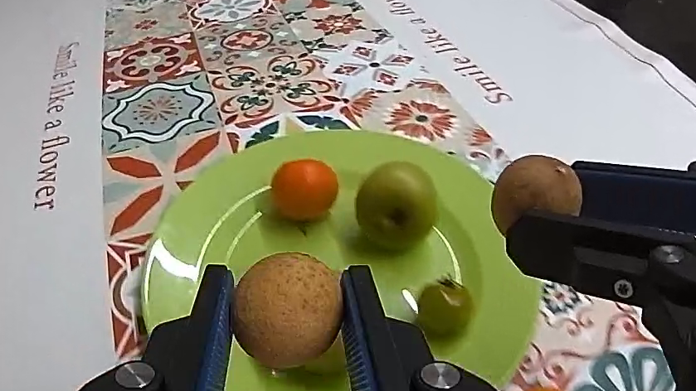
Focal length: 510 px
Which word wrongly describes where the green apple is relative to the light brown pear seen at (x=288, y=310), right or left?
Left.
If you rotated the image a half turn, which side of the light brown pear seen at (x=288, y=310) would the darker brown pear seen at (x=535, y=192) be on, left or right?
Left.
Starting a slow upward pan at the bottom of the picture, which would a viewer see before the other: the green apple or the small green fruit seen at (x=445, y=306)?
The small green fruit.
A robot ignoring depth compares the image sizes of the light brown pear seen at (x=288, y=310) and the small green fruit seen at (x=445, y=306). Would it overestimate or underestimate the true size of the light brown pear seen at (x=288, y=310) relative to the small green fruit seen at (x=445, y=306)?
Overestimate.
